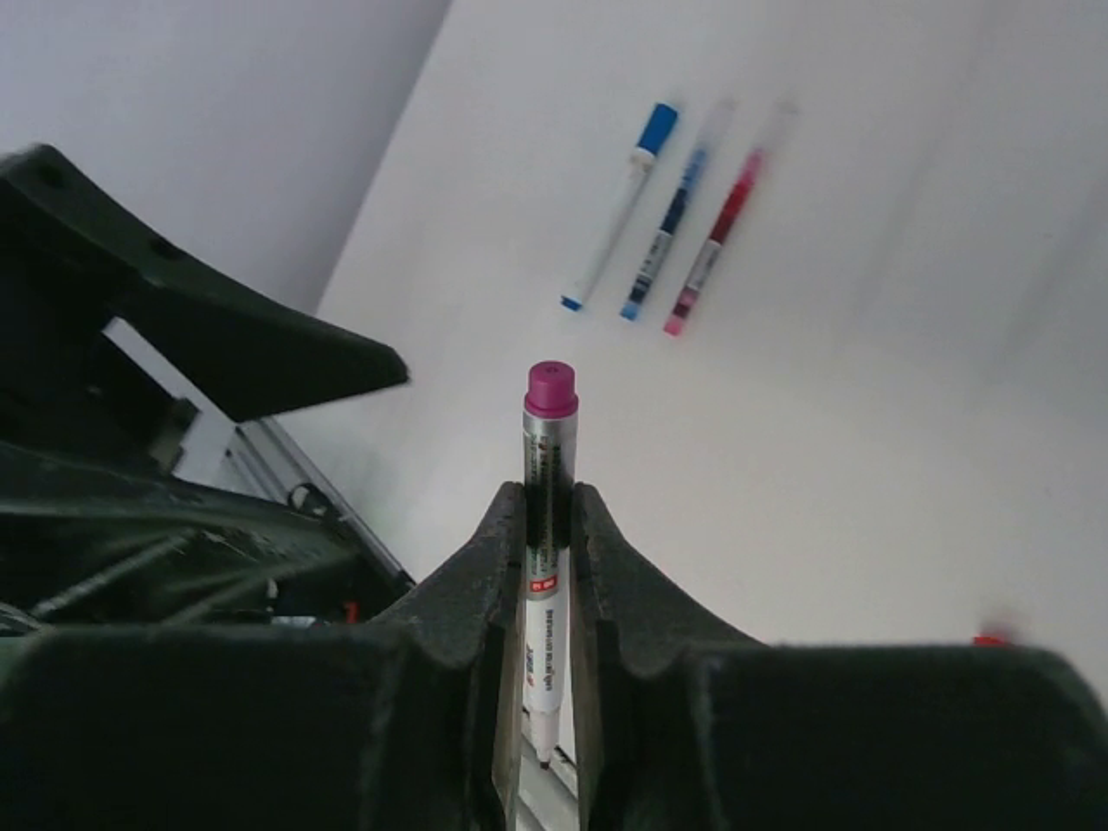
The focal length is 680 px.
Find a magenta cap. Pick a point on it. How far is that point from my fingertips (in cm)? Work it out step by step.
Where the fingertips would meet: pixel (550, 492), depth ≈ 14.9 cm
Magenta cap: pixel (551, 393), depth ≈ 12.7 cm
Ahead = object depth - fingertip depth = 12.7 - 14.9 = -2.2 cm
Right of the fingertips ≈ 0.0 cm
Down from the fingertips ≈ -2.1 cm
Distance = √(ahead² + right² + down²) = √((-2.2)² + 0.0² + (-2.1)²) = 3.0 cm
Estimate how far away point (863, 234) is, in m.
0.340
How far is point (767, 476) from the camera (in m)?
0.345
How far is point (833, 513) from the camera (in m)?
0.319
